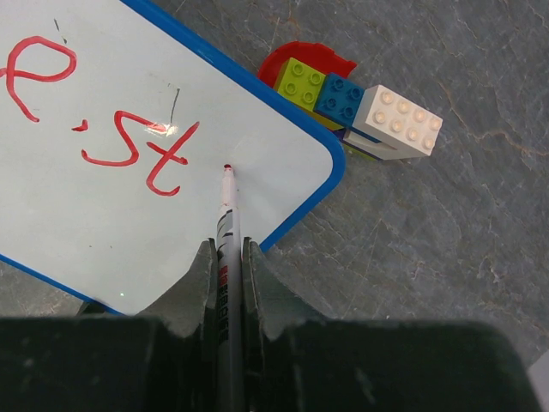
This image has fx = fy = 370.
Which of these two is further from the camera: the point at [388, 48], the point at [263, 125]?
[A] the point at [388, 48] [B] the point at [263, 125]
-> [A] the point at [388, 48]
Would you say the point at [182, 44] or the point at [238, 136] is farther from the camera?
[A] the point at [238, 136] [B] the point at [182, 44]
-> [A] the point at [238, 136]
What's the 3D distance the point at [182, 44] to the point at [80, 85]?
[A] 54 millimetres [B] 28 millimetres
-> [A] 54 millimetres
